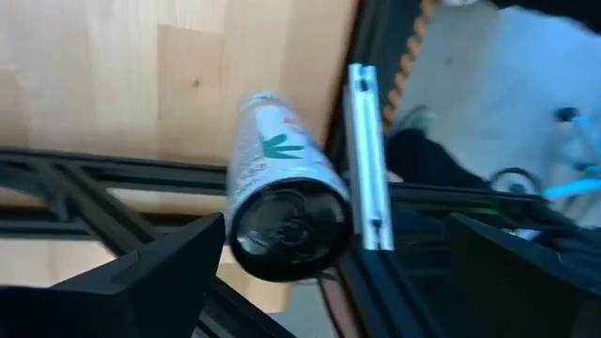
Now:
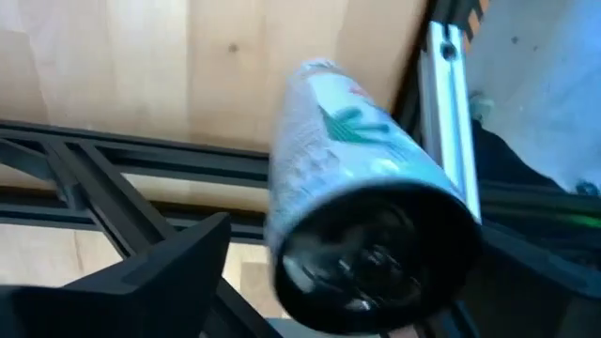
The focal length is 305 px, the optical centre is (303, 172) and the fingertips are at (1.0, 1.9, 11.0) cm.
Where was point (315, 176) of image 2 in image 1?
[252, 178]
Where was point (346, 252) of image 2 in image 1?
[274, 224]
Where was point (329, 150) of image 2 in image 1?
[262, 162]
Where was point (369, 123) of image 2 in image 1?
[289, 145]
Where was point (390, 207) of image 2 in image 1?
[296, 194]
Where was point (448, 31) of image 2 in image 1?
[363, 69]
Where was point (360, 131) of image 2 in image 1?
[285, 150]
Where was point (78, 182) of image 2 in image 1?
[68, 197]
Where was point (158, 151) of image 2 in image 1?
[133, 168]
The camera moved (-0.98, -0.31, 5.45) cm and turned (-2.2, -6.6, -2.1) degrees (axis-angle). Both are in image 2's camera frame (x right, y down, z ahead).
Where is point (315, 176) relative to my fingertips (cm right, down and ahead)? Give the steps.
Same point in image 1: (252, 178)
Lens distortion: small
Without the rotation = (252, 178) rotated by (2.2, 6.6, 2.1) degrees = (288, 165)
Disparity in x = 288 − 315 = -27 px
Pixels from centre = 288 − 303 = -15 px
Depth = (focal length × move right − pixels from centre × move ahead) ÷ disparity = (305 × (-0.98) − (-15) × 5.45) ÷ (-27) = (-298.9 − (-81.75)) ÷ (-27) = -217.15 ÷ (-27) = 8.0 cm
Right of the camera = (x − centre x) × depth ÷ focal length = (315 − 303) × 8.0 ÷ 305 = 0.3 cm
Down from the camera = (y − centre y) × depth ÷ focal length = (176 − 172) × 8.0 ÷ 305 = 0.1 cm
From the fingertips = (right, down, depth) − fingertips = (0.3, 0.1, 8.0) − (1.0, 1.9, 11.0) = (-0.7, -1.8, -3.0) cm
Between the fingers? no
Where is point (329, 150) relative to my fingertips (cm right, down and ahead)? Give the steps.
Same point in image 1: (262, 162)
Lens distortion: small
Without the rotation = (262, 162) rotated by (2.2, 6.6, 2.1) degrees = (298, 150)
Disparity in x = 298 − 329 = -31 px
Pixels from centre = 298 − 303 = -5 px
Depth = (focal length × move right − pixels from centre × move ahead) ÷ disparity = (305 × (-0.98) − (-5) × 5.45) ÷ (-31) = (-298.9 − (-27.25)) ÷ (-31) = -271.65 ÷ (-31) = 8.8 cm
Right of the camera = (x − centre x) × depth ÷ focal length = (329 − 303) × 8.8 ÷ 305 = 0.8 cm
Down from the camera = (y − centre y) × depth ÷ focal length = (150 − 172) × 8.8 ÷ 305 = -0.6 cm
From the fingertips = (right, down, depth) − fingertips = (0.8, -0.6, 8.8) − (1.0, 1.9, 11.0) = (-0.2, -2.5, -2.2) cm
Between the fingers? no
